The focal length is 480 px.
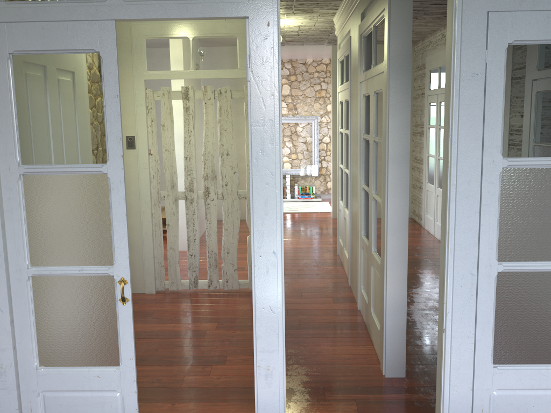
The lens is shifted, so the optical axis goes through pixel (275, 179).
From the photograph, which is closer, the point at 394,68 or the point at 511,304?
the point at 511,304

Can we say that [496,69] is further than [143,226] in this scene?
No

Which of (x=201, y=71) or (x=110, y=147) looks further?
(x=201, y=71)

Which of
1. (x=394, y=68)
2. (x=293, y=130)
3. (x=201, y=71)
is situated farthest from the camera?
(x=293, y=130)

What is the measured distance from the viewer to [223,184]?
4.83 m

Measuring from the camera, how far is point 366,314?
13.3 ft

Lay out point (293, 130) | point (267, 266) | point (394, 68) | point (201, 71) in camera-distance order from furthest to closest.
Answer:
point (293, 130), point (201, 71), point (394, 68), point (267, 266)

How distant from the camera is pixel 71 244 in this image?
1995mm

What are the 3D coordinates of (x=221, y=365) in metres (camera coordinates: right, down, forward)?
(-0.40, 1.36, 3.49)

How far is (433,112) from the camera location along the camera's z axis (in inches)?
277

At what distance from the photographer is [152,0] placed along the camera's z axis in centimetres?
185

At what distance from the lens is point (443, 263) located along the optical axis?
2.03 m

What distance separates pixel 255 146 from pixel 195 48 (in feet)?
18.2

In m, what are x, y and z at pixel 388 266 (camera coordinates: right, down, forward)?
(0.75, 0.58, 3.18)

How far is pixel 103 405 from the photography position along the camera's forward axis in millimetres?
2083

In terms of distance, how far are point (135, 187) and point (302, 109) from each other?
5.95 m

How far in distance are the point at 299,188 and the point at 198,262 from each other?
547 cm

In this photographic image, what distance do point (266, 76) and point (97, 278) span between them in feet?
3.61

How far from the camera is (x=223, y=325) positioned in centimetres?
415

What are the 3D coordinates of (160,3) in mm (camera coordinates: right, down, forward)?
(-447, -684, 1845)

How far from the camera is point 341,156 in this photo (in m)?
5.95

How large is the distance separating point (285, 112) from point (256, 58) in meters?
8.43

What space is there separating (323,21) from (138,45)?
2.51m
